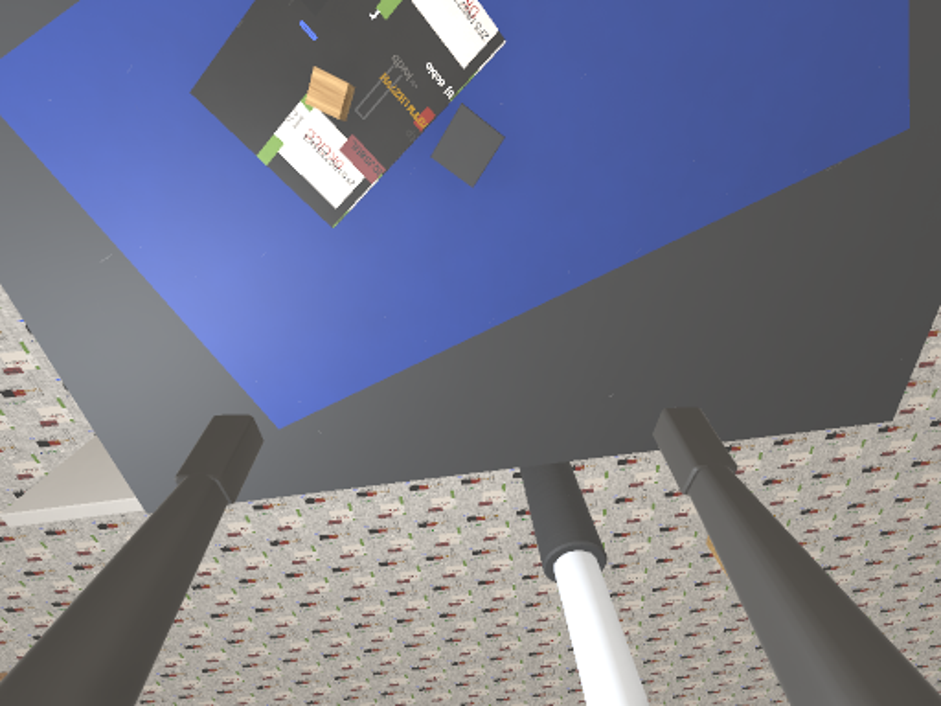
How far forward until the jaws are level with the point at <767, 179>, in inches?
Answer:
about 12.6 in
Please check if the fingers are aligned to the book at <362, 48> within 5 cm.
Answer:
no
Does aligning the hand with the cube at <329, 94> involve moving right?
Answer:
no
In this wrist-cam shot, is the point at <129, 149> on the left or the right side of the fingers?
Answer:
left
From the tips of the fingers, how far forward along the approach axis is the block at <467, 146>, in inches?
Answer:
about 11.7 in
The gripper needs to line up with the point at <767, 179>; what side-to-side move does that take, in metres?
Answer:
right 0.284 m
